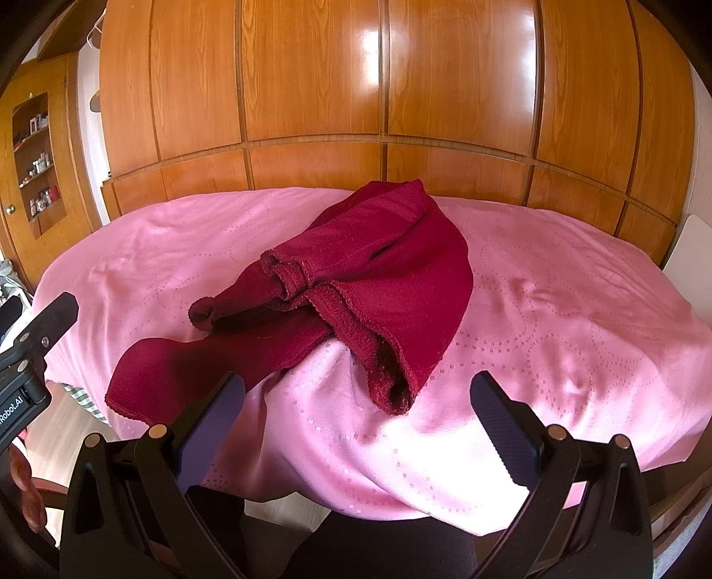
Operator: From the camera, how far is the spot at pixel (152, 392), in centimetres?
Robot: Looks like 18.1 centimetres.
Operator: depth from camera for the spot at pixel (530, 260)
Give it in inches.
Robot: The camera is 15.2 inches from the spot at pixel (530, 260).
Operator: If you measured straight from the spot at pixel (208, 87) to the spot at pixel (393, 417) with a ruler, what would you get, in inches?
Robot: ~35.4 inches
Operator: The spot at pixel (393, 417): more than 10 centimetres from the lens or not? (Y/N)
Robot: Y
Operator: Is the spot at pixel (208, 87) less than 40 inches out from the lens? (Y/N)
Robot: Y
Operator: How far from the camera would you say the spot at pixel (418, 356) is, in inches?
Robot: Roughly 7.8 inches.
